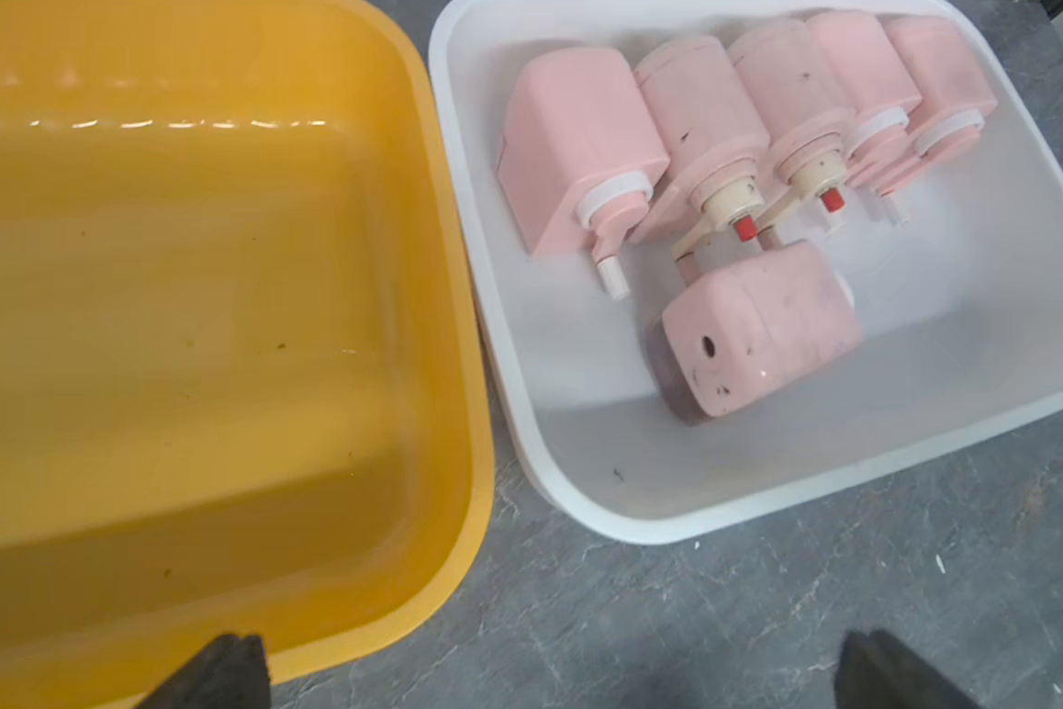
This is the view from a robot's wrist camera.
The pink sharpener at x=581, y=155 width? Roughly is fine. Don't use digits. eight centimetres
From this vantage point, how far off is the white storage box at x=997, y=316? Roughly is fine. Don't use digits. thirty-nine centimetres
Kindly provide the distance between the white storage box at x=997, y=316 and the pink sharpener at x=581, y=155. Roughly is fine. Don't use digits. thirty-one centimetres
